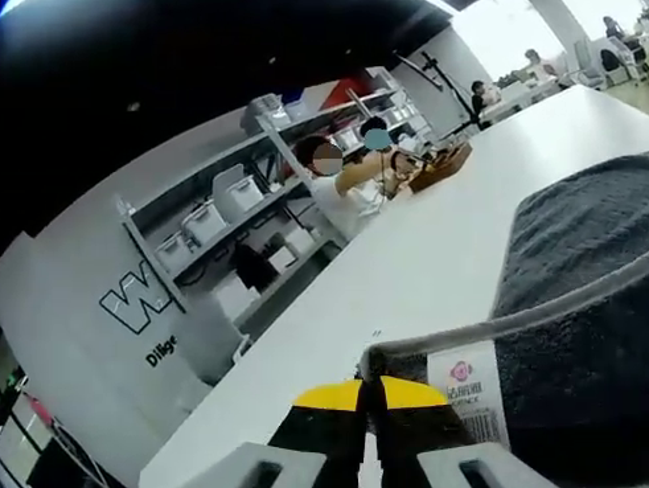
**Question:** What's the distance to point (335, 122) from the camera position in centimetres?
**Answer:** About 370 centimeters

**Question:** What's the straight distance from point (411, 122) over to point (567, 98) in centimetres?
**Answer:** About 393 centimeters

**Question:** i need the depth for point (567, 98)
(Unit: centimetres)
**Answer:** About 80 centimeters

